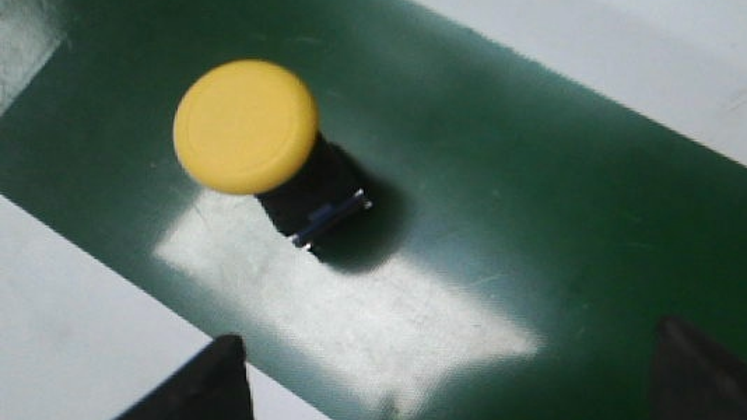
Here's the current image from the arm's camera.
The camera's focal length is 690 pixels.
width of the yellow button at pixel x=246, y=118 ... 3.6 cm
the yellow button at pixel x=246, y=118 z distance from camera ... 17.4 cm
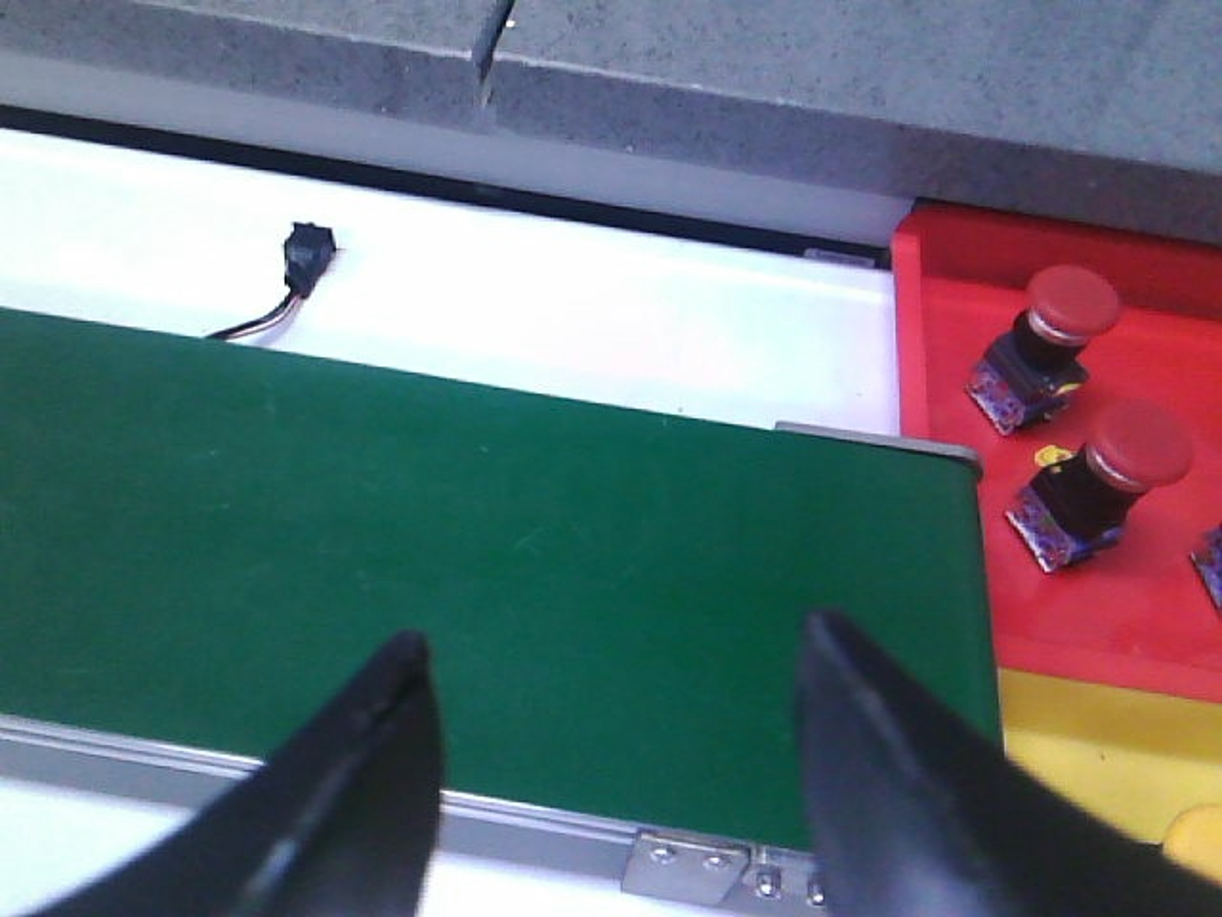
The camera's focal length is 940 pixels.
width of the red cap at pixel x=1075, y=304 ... 3.3 cm
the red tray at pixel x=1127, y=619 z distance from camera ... 39.1 cm
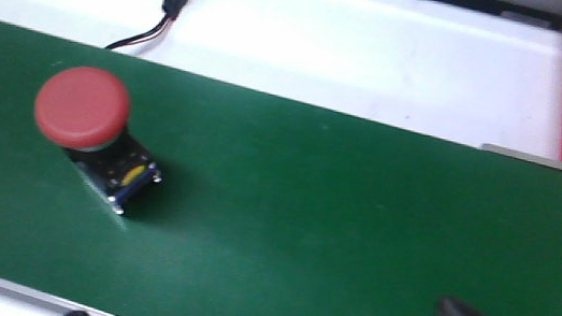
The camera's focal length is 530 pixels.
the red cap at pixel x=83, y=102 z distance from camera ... 21.6 cm
